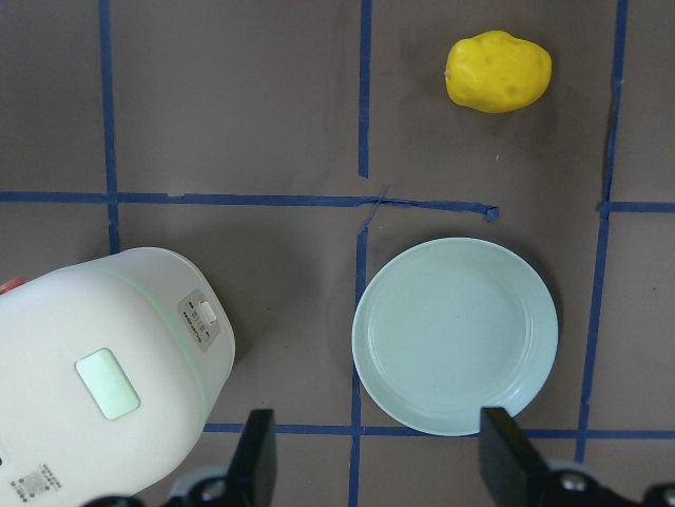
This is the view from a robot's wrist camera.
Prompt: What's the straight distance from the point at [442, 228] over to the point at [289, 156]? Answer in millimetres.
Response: Roughly 165 mm.

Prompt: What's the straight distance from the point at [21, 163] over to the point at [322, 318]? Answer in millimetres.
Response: Roughly 331 mm.

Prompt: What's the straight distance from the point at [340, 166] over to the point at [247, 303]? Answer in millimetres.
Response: Roughly 166 mm.

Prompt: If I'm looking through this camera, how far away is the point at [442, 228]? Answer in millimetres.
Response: Roughly 484 mm.

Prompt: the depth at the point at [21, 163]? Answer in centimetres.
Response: Roughly 47.6 cm.

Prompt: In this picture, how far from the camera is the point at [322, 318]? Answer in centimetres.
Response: Roughly 49.9 cm.

